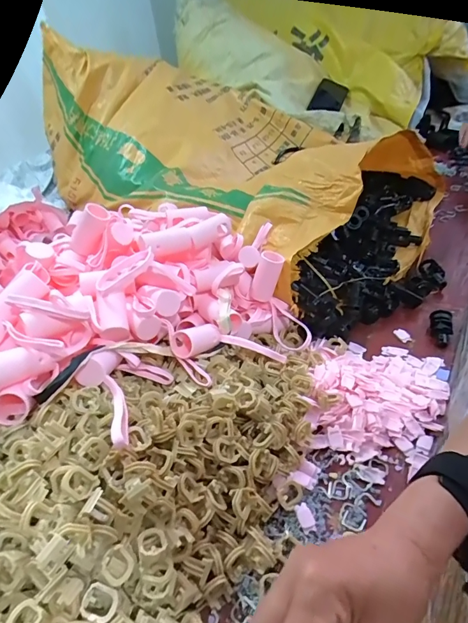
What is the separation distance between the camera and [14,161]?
3.363ft

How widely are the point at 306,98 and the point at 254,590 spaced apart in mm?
1041

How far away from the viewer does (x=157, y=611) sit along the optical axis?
295 mm

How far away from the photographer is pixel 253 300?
1.786 feet

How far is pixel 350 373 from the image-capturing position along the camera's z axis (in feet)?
1.513

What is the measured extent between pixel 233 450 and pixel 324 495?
0.096 meters

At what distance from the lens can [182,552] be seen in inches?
12.69

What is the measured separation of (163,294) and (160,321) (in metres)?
0.031

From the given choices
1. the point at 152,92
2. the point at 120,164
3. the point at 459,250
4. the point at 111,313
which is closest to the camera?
the point at 111,313

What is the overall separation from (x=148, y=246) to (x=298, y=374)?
23.6cm

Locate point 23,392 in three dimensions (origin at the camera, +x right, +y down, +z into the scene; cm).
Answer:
(-18.8, 7.3, 35.8)

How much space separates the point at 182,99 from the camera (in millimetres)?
894

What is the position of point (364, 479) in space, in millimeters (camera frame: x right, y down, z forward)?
(126, 163, 385)

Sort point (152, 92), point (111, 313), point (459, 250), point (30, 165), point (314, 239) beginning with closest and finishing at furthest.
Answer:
point (111, 313) < point (314, 239) < point (459, 250) < point (152, 92) < point (30, 165)

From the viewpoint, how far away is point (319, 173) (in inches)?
25.70

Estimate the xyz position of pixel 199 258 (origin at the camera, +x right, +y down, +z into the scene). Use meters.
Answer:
(-0.047, -0.073, 0.549)

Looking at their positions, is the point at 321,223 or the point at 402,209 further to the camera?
the point at 402,209

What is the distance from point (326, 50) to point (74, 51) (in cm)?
70.5

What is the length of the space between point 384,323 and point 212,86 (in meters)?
0.735

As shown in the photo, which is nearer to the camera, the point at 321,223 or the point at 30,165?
the point at 321,223

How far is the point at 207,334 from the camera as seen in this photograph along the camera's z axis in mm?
471

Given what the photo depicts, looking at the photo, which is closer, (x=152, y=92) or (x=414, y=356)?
(x=414, y=356)

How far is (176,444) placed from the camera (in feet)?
1.171
